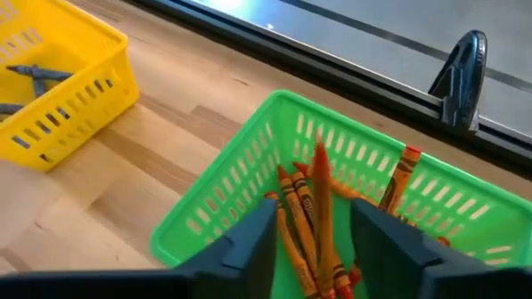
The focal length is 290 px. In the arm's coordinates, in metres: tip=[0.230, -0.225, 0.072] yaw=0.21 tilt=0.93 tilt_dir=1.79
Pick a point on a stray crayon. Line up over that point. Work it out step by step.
Stray crayon: at (315, 298)
Spot straight below the gripper: (310, 259)
Error right in the image: about 0.003 m
Error up in the image: about -0.021 m
Image right, in the arm's axes = (cos(yaw), sin(yaw)) = (cos(0.21), sin(0.21)) = (0.978, 0.208)
Image up, in the arm's axes = (-sin(yaw), cos(yaw)) = (-0.208, 0.978)
Move = error right * image right + error up * image up = 0.003 * (0.978, 0.208) + (-0.021) * (-0.208, 0.978) = (0.007, -0.020) m
New position = tip + move = (0.230, -0.225) + (0.007, -0.020) = (0.237, -0.245) m
Distance to move = sqrt(0.007^2 + (-0.020)^2) = 0.021 m
Lined up to begin with (within 0.02 m)? 0.021 >= 0.02, so no
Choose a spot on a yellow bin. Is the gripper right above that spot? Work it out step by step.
Yellow bin: at (54, 36)
Spot straight below the gripper: (310, 259)
Error right in the image: about -0.232 m
Error up in the image: about 0.197 m
Image right, in the arm's axes = (cos(yaw), sin(yaw)) = (cos(0.21), sin(0.21)) = (0.978, 0.208)
Image up, in the arm's axes = (-sin(yaw), cos(yaw)) = (-0.208, 0.978)
Move = error right * image right + error up * image up = -0.232 * (0.978, 0.208) + 0.197 * (-0.208, 0.978) = (-0.268, 0.144) m
New position = tip + move = (0.230, -0.225) + (-0.268, 0.144) = (-0.038, -0.081) m
Distance to move = sqrt((-0.268)^2 + 0.144^2) = 0.304 m
Lined up (within 0.02 m)? 0.304 >= 0.02, so no
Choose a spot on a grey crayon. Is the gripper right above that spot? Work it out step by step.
Grey crayon: at (42, 74)
Spot straight below the gripper: (310, 259)
Error right in the image: about -0.219 m
Error up in the image: about 0.146 m
Image right, in the arm's axes = (cos(yaw), sin(yaw)) = (cos(0.21), sin(0.21)) = (0.978, 0.208)
Image up, in the arm's axes = (-sin(yaw), cos(yaw)) = (-0.208, 0.978)
Move = error right * image right + error up * image up = -0.219 * (0.978, 0.208) + 0.146 * (-0.208, 0.978) = (-0.245, 0.097) m
New position = tip + move = (0.230, -0.225) + (-0.245, 0.097) = (-0.015, -0.128) m
Distance to move = sqrt((-0.245)^2 + 0.097^2) = 0.264 m
Lined up (within 0.02 m)? 0.264 >= 0.02, so no
